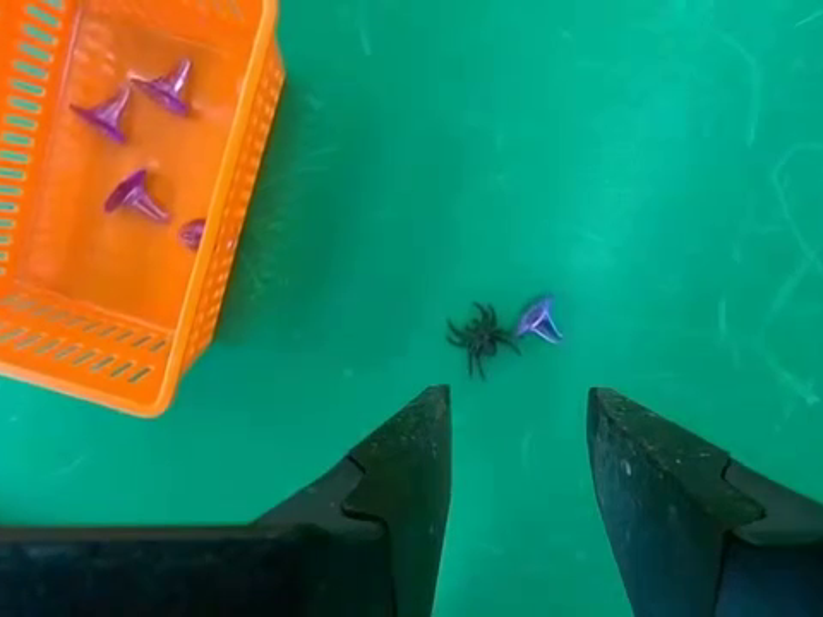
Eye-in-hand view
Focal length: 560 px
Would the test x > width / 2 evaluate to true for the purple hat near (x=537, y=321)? Yes.
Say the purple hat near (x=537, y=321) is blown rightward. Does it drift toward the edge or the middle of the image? The edge.
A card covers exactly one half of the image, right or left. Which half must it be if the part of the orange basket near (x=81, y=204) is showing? Right.
